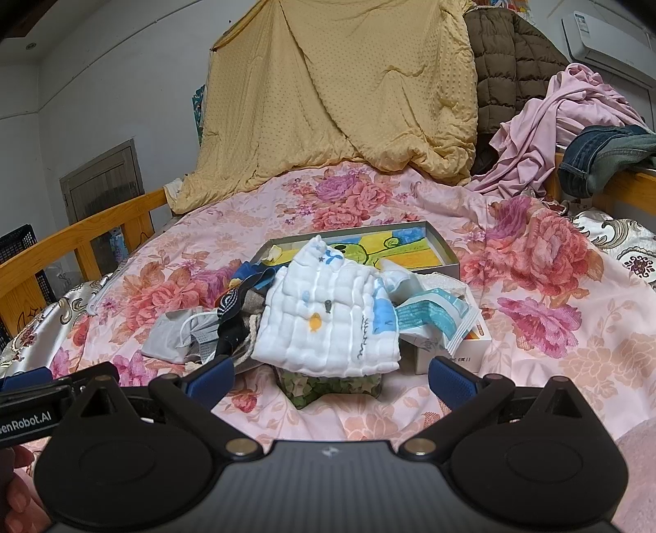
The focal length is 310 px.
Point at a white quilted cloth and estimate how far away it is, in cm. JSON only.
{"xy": [328, 324], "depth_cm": 25.2}
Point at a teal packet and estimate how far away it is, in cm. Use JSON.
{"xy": [431, 314], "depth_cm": 25.2}
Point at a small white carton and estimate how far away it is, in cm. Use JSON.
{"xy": [454, 349], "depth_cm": 24.0}
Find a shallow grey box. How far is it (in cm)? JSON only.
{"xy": [447, 250], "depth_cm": 48.3}
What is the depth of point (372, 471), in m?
0.05
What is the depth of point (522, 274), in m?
0.38
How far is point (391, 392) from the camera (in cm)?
27.2
